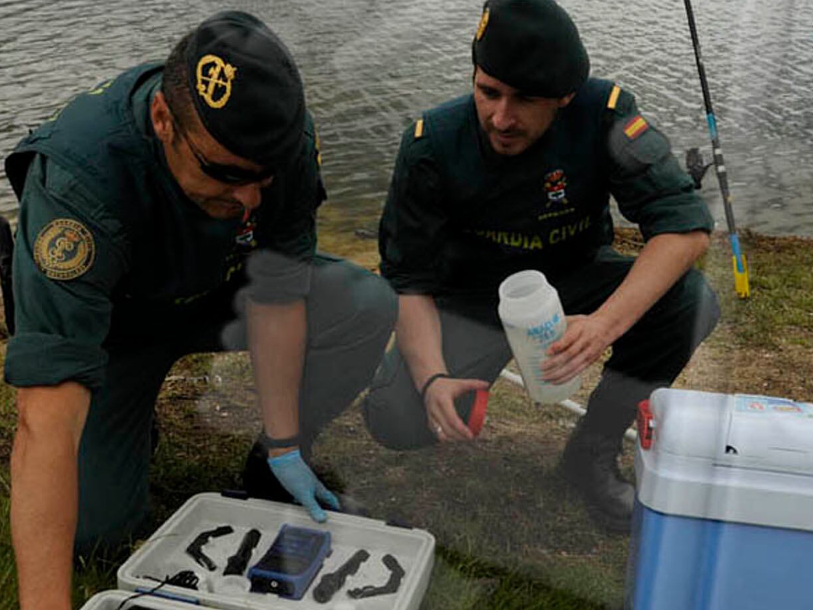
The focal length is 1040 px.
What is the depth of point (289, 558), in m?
2.33
